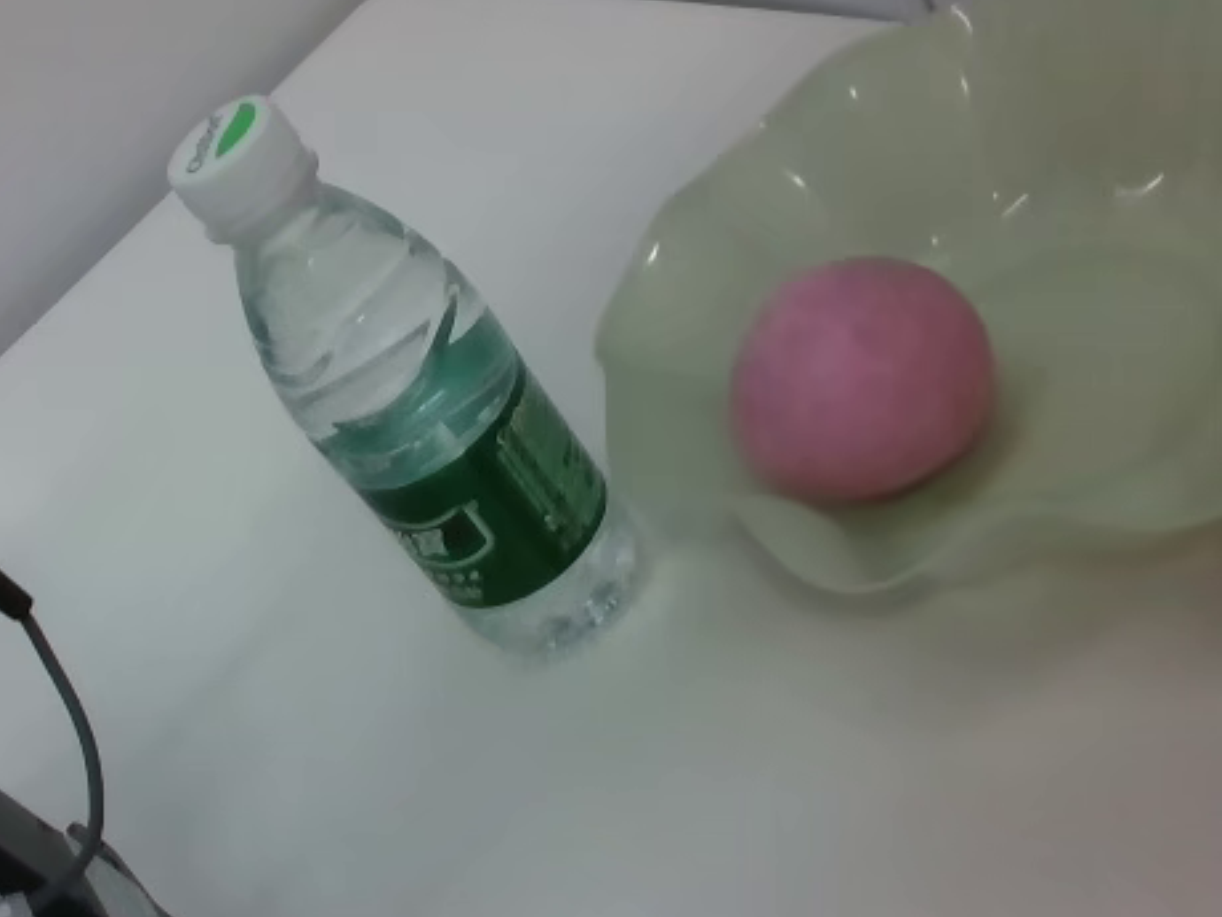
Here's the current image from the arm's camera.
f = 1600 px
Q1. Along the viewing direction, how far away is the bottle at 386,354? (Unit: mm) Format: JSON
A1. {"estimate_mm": 399}

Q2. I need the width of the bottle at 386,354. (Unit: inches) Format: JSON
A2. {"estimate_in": 2.2}

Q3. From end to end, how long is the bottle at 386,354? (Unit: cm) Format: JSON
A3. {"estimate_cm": 17.7}

